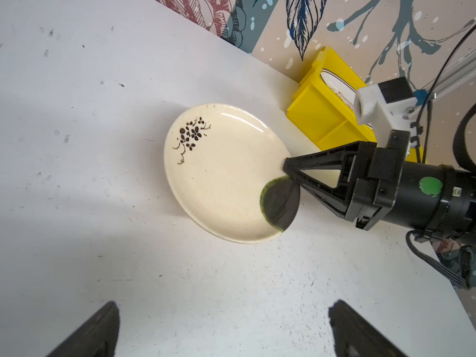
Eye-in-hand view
- How much further along its pointing direction must the tool tip go to reach the level of the yellow plastic bin at pixel [320, 111]?
- Approximately 39.9 centimetres.
- How much further along its pointing direction must the tool tip go to reach the level of the white plate at pixel [224, 153]?
- Approximately 16.3 centimetres.
- Lateral offset, tool tip to the yellow plastic bin at pixel [320, 111]?
- Right 19.8 centimetres.
- For the gripper to line up with the white plate at pixel [224, 153], what vertical move in the end effector's frame is needed?
- Up 1.4 centimetres.
